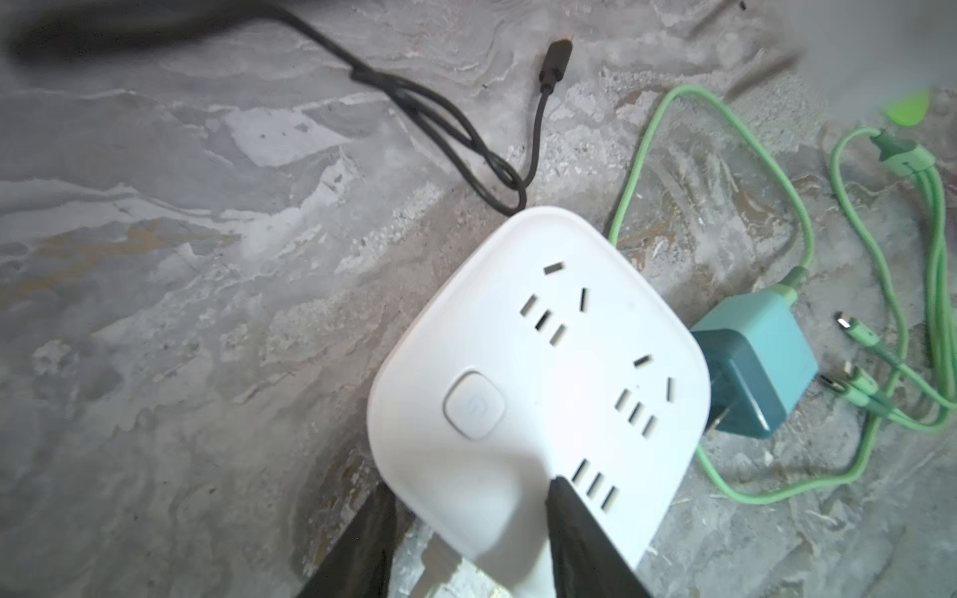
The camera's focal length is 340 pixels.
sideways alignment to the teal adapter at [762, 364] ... right: 4.5 inches
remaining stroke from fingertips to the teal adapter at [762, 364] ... 1.7 inches
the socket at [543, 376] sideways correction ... right: 0.9 inches
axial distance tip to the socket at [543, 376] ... 0.7 inches
